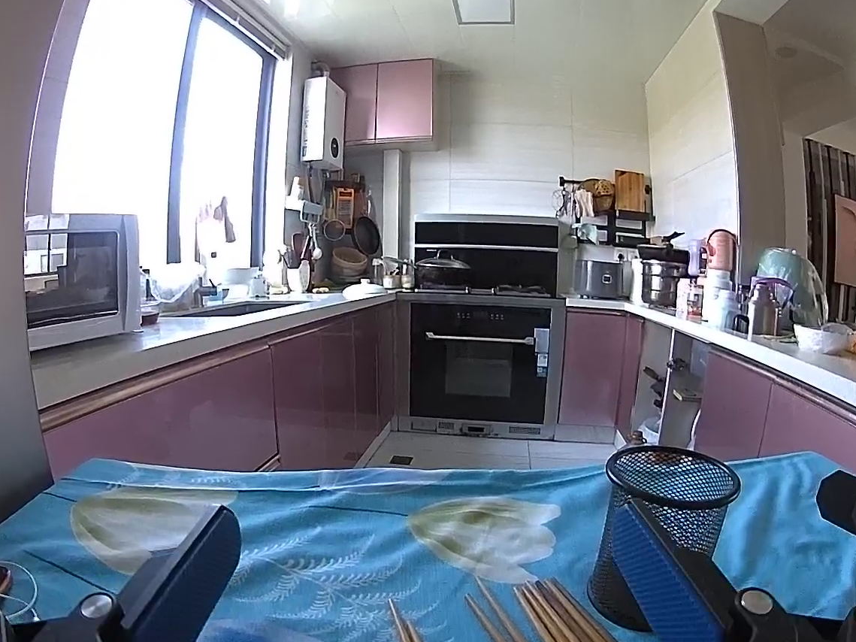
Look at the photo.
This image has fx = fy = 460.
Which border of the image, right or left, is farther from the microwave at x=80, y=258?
right
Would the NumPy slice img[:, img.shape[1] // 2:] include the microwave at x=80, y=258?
no
